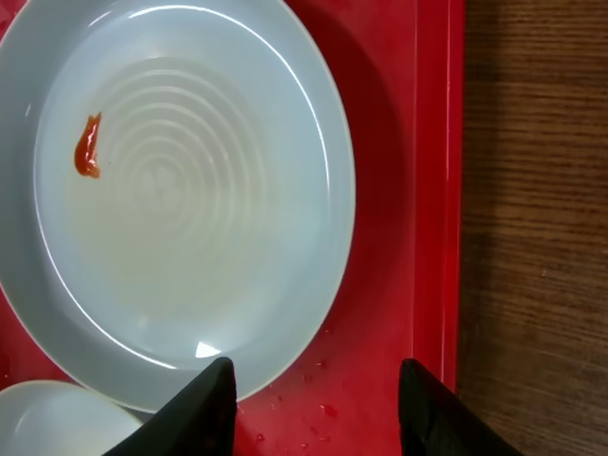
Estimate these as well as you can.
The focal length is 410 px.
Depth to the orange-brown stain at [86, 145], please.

Depth: 0.196 m.

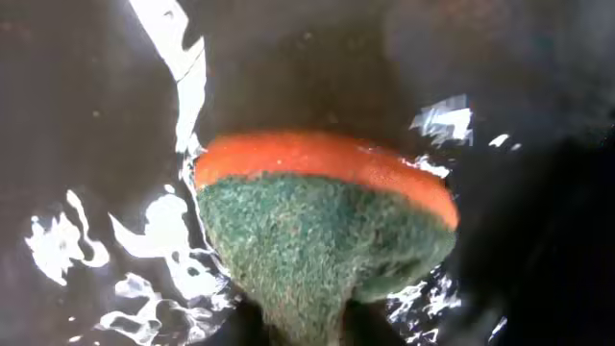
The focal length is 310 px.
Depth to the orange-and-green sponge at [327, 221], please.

Depth: 0.070 m.

